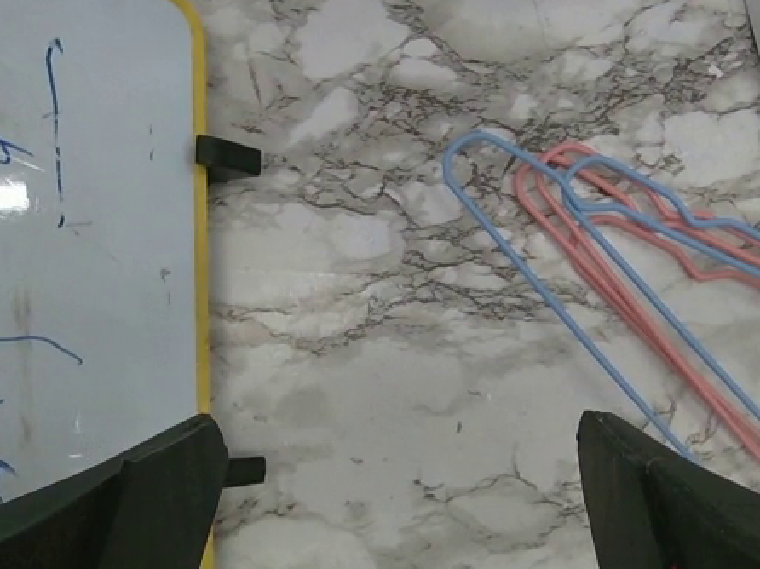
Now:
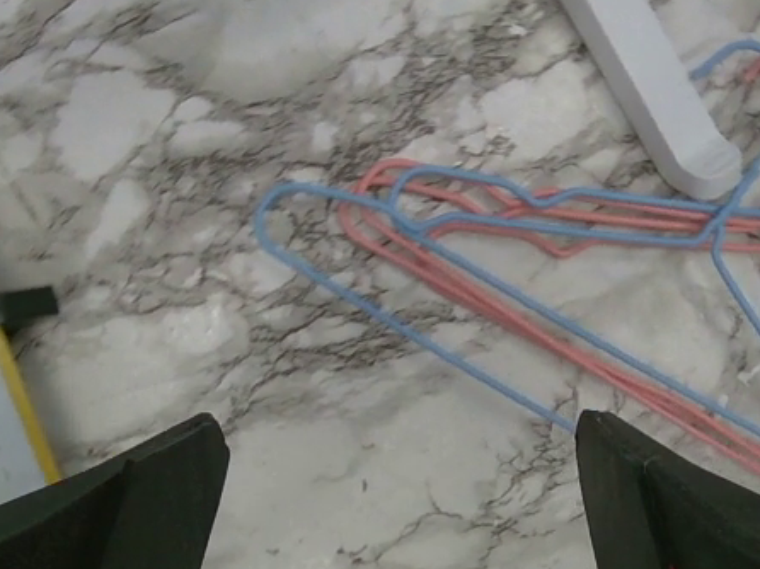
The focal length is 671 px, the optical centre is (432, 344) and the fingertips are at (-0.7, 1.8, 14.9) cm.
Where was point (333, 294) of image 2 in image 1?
[492, 243]
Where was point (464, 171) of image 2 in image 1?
[636, 174]
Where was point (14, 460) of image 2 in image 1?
[178, 289]
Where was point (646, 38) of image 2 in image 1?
out of view
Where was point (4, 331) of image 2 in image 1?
[207, 175]
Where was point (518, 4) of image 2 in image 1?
[722, 49]
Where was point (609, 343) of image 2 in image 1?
[724, 370]
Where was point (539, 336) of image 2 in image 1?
[661, 342]
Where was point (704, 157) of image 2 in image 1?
out of view
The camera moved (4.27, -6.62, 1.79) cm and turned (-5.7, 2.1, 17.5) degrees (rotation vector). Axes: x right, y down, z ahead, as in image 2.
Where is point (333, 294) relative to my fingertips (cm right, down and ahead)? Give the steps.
In image 1: (492, 243)
Lens distortion: small
Corrected for the turn = (492, 243) rotated by (5.7, -2.1, -17.5) degrees = (425, 165)
Parallax in y = 165 − 294 = -129 px
Pixels from centre = 165 − 344 = -179 px
Depth = (focal length × move down − pixels from centre × move ahead) / parallax = (671 × (-6.62) − (-179) × 1.79) / (-129) = (-4442.02 − (-320.41)) / (-129) = -4121.61 / (-129) = 32.0 cm
Right of the camera = (x − centre x) × depth / focal length = (333 − 432) × 32.0 / 671 = -4.7 cm
Down from the camera = (y − centre y) × depth / focal length = (294 − 344) × 32.0 / 671 = -2.4 cm
Offset = (right, down, depth) − fingertips = (-4.7, -2.4, 32.0) − (-0.7, 1.8, 14.9) = (-4.0, -4.2, 17.1) cm
Would closing now pinch that exact spot? no
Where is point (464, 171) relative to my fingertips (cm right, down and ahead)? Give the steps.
In image 1: (636, 174)
Lens distortion: small
Corrected for the turn = (636, 174) rotated by (5.7, -2.1, -17.5) degrees = (544, 52)
Parallax in y = 52 − 171 = -119 px
Pixels from centre = 52 − 344 = -292 px
Depth = (focal length × move down − pixels from centre × move ahead) / parallax = (671 × (-6.62) − (-292) × 1.79) / (-119) = (-4442.02 − (-522.68)) / (-119) = -3919.34 / (-119) = 32.9 cm
Right of the camera = (x − centre x) × depth / focal length = (464 − 432) × 32.9 / 671 = 1.6 cm
Down from the camera = (y − centre y) × depth / focal length = (171 − 344) × 32.9 / 671 = -8.5 cm
Offset = (right, down, depth) − fingertips = (1.6, -8.5, 32.9) − (-0.7, 1.8, 14.9) = (2.3, -10.3, 18.0) cm
Would closing now pinch that exact spot? no
